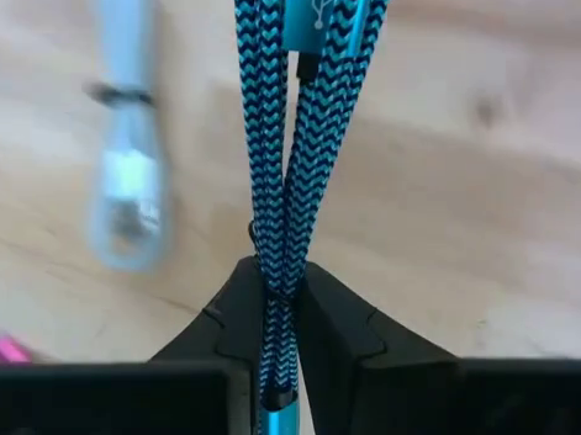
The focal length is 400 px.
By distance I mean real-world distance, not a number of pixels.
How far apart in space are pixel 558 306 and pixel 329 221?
7.7 cm

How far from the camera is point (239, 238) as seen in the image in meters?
0.153

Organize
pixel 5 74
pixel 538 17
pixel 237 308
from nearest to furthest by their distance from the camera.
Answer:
pixel 237 308
pixel 538 17
pixel 5 74

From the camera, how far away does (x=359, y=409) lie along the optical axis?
0.219 feet

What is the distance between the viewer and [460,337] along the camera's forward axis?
0.145m

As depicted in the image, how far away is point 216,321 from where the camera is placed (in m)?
0.070

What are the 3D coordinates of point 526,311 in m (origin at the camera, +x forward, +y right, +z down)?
(0.141, 0.077, 0.031)

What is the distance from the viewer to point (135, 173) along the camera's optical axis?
136 mm

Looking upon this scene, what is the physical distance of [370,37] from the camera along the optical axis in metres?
0.073

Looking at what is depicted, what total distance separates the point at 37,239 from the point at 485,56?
0.188m

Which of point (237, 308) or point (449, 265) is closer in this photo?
point (237, 308)

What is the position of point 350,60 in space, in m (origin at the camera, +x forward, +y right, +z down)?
(0.073, 0.011, -0.028)

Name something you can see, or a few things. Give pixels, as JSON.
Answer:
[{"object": "bundled blue-and-black braided cable", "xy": [269, 132]}]

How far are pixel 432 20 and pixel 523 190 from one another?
61 mm

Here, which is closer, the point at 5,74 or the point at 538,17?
the point at 538,17

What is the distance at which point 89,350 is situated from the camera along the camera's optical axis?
0.172 m

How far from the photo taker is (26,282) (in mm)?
173

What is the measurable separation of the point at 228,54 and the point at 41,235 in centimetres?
11.4
